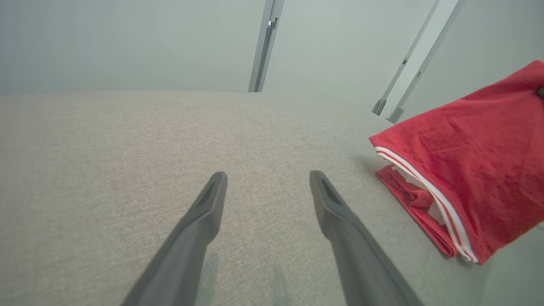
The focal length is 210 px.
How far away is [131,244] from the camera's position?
0.433ft

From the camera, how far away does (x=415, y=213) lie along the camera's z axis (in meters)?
0.239

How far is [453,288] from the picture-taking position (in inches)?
7.19

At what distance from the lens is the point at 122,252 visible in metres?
0.127

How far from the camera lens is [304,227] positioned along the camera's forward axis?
179mm

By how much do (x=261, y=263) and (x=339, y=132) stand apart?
0.282 m

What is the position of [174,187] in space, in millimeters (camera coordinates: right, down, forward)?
(-79, 33, 175)

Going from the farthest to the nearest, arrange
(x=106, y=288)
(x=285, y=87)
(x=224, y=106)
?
1. (x=285, y=87)
2. (x=224, y=106)
3. (x=106, y=288)

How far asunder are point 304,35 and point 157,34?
0.492 meters

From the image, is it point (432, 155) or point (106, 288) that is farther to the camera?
point (432, 155)

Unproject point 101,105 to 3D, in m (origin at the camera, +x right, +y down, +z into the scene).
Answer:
(-0.206, -0.054, 0.251)

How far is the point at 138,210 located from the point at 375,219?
22.0cm

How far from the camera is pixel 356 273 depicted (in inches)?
2.39

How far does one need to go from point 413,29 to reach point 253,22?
3.215 ft

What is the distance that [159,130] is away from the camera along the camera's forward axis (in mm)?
231

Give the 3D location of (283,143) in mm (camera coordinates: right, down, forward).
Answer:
(17, -7, 275)

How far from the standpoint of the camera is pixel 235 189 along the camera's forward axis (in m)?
0.189

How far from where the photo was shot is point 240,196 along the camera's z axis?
0.185 metres

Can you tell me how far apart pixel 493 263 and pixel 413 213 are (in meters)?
0.106

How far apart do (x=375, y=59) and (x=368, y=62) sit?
0.036 m

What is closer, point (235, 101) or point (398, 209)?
point (398, 209)

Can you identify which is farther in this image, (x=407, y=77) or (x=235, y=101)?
(x=407, y=77)

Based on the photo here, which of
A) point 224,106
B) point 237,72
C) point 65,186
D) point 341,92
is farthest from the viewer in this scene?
point 341,92
